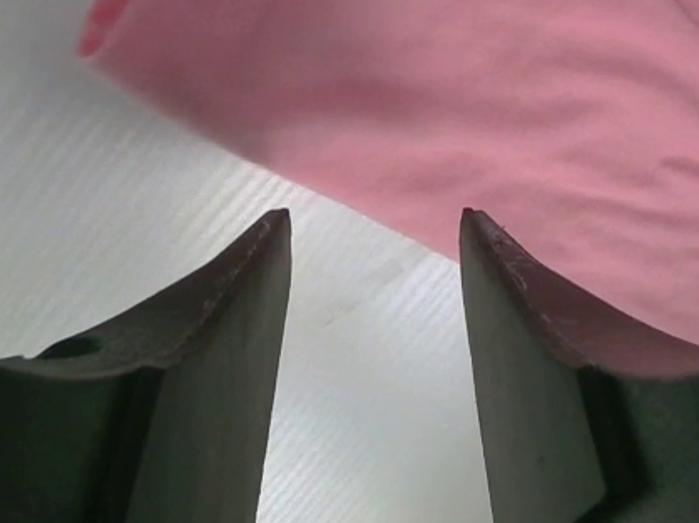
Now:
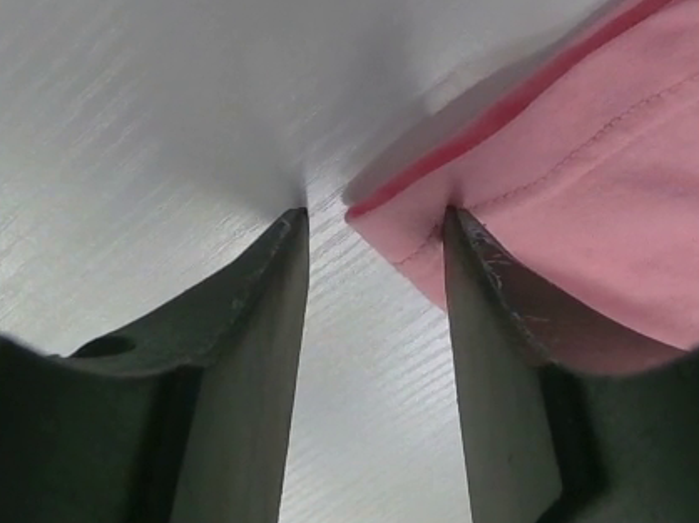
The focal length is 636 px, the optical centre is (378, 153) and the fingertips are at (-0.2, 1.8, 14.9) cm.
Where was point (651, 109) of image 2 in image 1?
out of view
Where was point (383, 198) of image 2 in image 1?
[104, 27]
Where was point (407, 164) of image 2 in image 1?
out of view
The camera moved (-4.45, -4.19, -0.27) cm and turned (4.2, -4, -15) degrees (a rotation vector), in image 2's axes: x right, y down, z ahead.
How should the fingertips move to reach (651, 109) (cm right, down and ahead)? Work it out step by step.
In image 1: out of view, so can't triangulate
Estimated depth ≈ 14.0 cm
Right of the camera = (x − centre x) × depth / focal length = (651 − 378) × 14.0 / 636 = 6.0 cm
Down from the camera = (y − centre y) × depth / focal length = (109 − 153) × 14.0 / 636 = -1.0 cm
Offset = (right, down, depth) − fingertips = (6.0, -1.0, 14.0) − (-0.2, 1.8, 14.9) = (6.2, -2.8, -0.9) cm
Would closing now pinch that exact spot? no
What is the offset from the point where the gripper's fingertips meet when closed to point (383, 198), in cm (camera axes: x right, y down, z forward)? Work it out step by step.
In image 1: (104, 27)
Lens distortion: small
With the camera's turn undone = (104, 27) rotated by (-4.2, 4, 15) degrees = (192, 19)
Parallax in x = 192 − 383 = -191 px
Pixels from centre = 192 − 378 = -186 px
Depth = (focal length × move right − pixels from centre × move ahead) / parallax = (636 × (-4.45) − (-186) × (-0.27)) / (-191) = (-2830.2 − 50.22) / (-191) = -2880.42 / (-191) = 15.1 cm
Right of the camera = (x − centre x) × depth / focal length = (383 − 378) × 15.1 / 636 = 0.1 cm
Down from the camera = (y − centre y) × depth / focal length = (198 − 153) × 15.1 / 636 = 1.1 cm
Offset = (right, down, depth) − fingertips = (0.1, 1.1, 15.1) − (-0.2, 1.8, 14.9) = (0.3, -0.7, 0.2) cm
Would closing now pinch that exact spot? maybe
